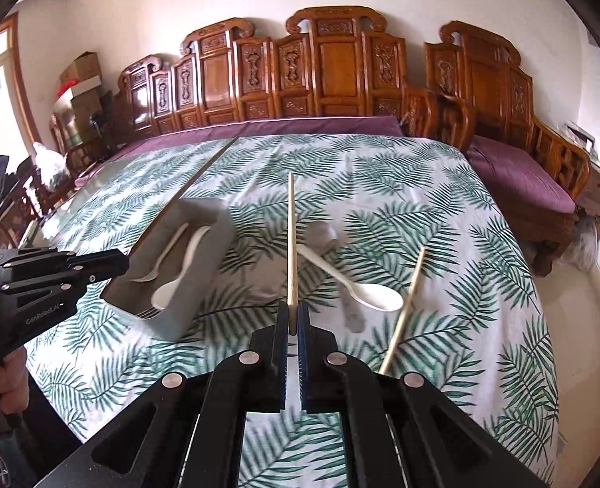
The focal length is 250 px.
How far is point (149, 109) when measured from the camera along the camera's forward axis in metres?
1.328

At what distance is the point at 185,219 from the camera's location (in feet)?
1.254

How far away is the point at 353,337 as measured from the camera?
0.764 ft

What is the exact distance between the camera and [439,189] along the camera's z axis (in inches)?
16.17

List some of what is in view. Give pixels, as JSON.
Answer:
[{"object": "pale chopstick", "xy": [291, 243]}]

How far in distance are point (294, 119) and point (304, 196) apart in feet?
2.915

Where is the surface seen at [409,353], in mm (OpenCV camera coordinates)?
(110, 108, 212)

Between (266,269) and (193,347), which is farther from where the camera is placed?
(266,269)

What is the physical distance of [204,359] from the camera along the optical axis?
0.740ft

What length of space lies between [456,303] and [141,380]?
0.374 m

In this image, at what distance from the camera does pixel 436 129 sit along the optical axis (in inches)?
23.58

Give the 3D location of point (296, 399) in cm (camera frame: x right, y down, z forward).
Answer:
(-0.2, 14.1, 19.2)

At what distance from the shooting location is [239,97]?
1.187 metres

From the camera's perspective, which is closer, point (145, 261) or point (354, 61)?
point (145, 261)

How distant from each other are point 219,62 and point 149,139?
0.748 m

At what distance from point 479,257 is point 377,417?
13.20 inches

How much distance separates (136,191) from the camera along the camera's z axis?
0.536 m

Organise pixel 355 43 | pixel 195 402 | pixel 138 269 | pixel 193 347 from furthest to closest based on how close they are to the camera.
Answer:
pixel 355 43, pixel 138 269, pixel 193 347, pixel 195 402
